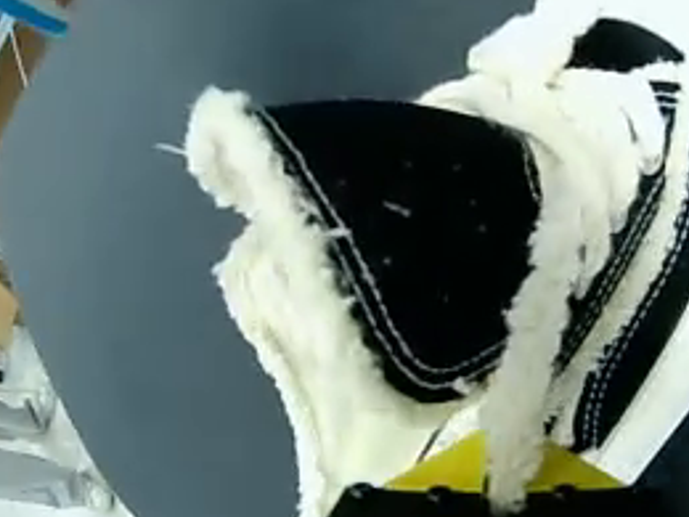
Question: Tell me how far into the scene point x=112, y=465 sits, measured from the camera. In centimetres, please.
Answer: 35.2 centimeters

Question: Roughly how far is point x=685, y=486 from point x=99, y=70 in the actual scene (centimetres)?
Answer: 53.8 centimeters

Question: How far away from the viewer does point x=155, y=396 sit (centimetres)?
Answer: 33.5 centimeters

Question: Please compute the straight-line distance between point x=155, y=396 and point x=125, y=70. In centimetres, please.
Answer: 27.3 centimeters

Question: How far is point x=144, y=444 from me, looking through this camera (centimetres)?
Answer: 33.5 centimeters

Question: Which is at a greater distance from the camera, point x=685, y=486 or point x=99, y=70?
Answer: point x=99, y=70

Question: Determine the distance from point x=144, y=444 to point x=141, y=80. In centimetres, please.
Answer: 27.2 centimeters

